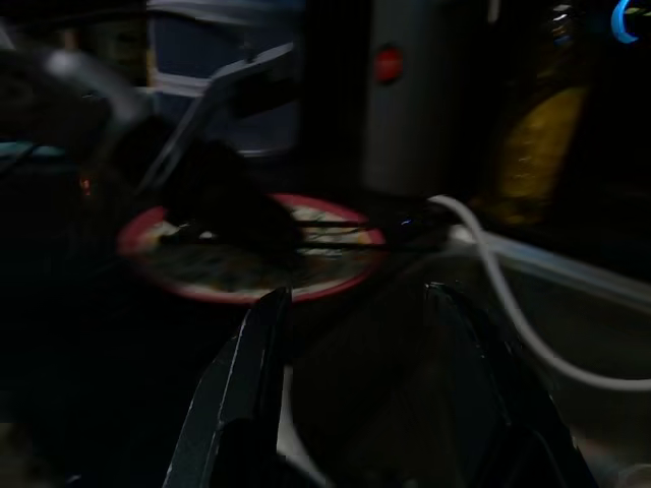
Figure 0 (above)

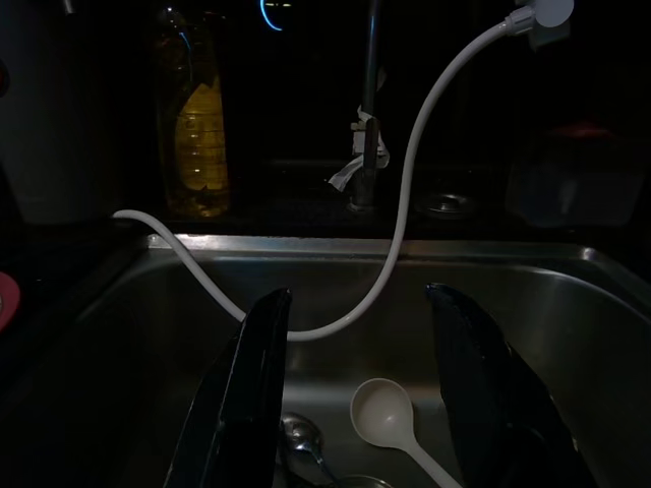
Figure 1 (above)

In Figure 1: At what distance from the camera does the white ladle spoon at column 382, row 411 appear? 46.3 centimeters
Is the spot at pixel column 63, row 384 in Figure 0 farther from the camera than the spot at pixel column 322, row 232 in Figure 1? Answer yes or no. No
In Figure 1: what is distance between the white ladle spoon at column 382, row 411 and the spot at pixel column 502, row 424 43.1 centimeters
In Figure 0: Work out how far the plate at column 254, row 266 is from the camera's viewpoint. 31.7 centimeters
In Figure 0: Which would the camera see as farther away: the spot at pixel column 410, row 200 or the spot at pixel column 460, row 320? The spot at pixel column 410, row 200
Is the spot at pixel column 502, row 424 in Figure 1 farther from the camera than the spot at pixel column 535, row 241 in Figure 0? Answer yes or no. No
